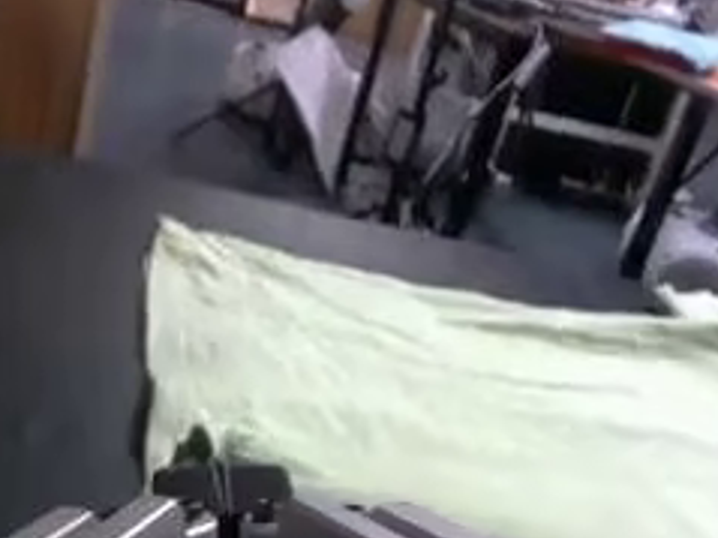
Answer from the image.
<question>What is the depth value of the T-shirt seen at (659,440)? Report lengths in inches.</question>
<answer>19.0</answer>
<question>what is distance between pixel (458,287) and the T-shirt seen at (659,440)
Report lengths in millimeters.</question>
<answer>152</answer>
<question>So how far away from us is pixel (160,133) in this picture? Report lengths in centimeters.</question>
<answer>344.4</answer>
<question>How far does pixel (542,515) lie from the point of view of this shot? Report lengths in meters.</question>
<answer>0.385</answer>
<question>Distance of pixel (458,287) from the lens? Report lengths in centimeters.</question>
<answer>59.5</answer>
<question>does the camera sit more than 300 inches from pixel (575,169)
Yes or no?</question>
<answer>no</answer>
